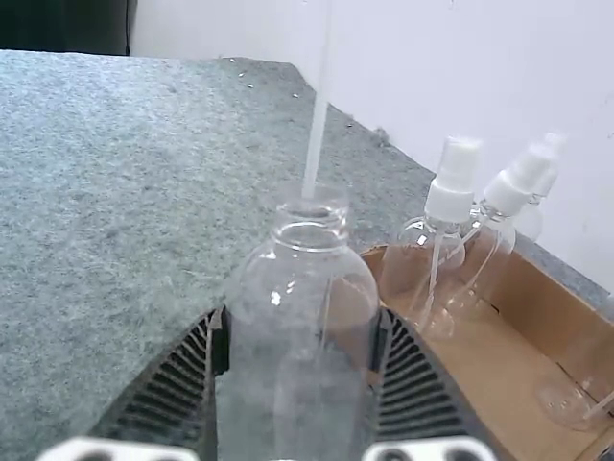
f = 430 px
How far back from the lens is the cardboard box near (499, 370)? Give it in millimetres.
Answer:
Approximately 304 millimetres
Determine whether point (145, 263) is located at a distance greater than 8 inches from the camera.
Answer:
Yes
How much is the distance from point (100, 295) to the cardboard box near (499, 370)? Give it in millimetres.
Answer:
Approximately 269 millimetres
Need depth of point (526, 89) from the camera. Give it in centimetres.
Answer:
Approximately 45.8 centimetres
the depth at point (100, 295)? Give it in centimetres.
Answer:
Approximately 26.4 centimetres
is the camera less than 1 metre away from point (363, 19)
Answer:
Yes
